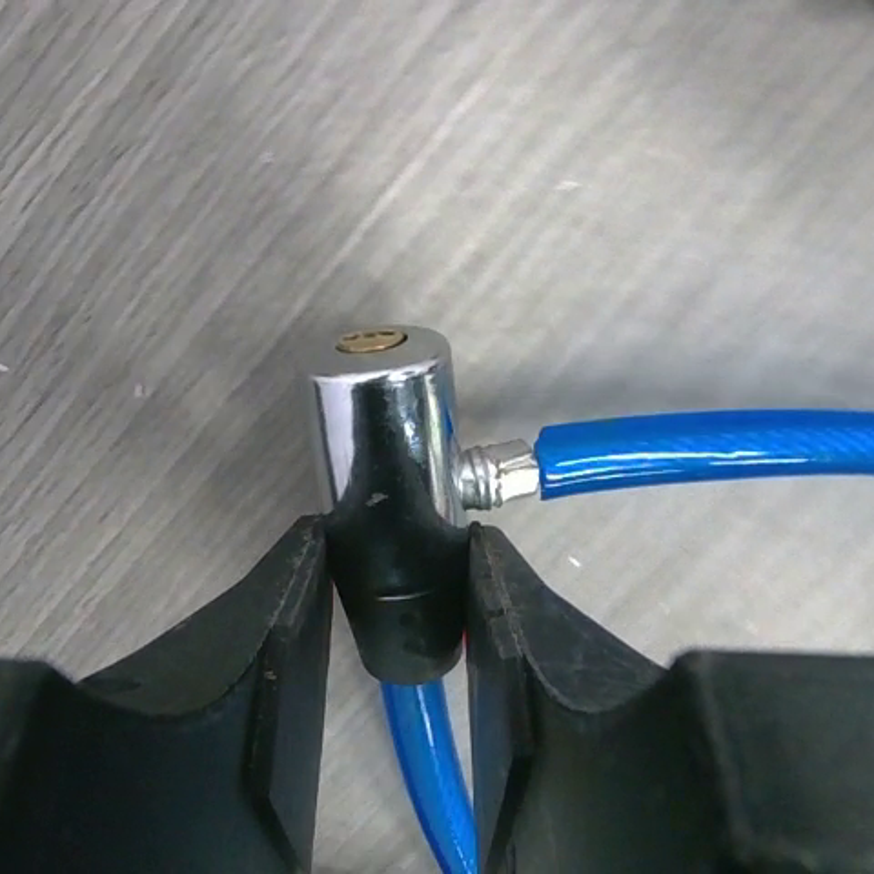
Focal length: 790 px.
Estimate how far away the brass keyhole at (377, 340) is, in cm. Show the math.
Physical span: about 1.1 cm
Opposite edges: (337, 344), (406, 338)
Apparent span = sqrt((406 - 337)^2 + (344 - 338)^2) = 69 px
Distance from the camera = focal length * physical span / apparent span = 790 * 1.1 / 69 = 12.6 cm
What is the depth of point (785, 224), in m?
0.153
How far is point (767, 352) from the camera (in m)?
0.161
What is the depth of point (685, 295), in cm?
15.5
